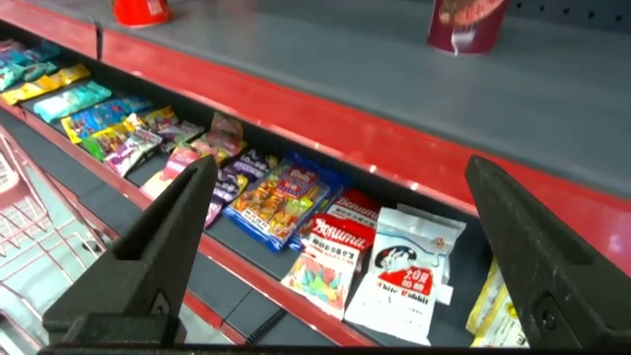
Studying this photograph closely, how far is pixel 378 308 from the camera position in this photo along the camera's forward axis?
1.774 feet

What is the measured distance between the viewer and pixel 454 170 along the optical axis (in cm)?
21.9

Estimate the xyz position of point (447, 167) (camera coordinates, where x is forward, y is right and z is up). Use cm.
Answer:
(22.1, 8.8, 0.7)

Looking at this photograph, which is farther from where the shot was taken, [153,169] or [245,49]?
[153,169]

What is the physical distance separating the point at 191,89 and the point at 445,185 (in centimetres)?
26.2

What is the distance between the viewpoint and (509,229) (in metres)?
0.10

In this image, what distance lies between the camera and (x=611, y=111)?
24.9 centimetres

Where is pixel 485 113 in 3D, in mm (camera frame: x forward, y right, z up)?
(244, 126, 48)

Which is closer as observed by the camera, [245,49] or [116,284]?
[116,284]

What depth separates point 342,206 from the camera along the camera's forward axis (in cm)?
70.8

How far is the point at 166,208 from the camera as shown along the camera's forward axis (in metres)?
0.10

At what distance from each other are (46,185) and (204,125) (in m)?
0.98

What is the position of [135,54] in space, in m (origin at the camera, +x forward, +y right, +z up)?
(0.370, -0.207, 0.141)

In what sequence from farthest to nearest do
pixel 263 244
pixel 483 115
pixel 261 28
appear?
1. pixel 263 244
2. pixel 261 28
3. pixel 483 115

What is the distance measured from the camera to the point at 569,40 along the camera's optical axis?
35.6 centimetres

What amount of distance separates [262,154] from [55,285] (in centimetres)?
95.5

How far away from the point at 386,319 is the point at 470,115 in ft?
1.32

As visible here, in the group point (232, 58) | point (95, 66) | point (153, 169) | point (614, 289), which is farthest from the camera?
point (95, 66)

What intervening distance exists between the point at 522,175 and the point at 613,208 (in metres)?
0.05

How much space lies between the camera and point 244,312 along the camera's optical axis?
0.97 metres

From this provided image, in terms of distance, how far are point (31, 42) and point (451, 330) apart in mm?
1944

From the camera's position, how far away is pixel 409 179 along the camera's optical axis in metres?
0.24

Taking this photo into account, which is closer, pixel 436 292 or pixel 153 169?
pixel 436 292
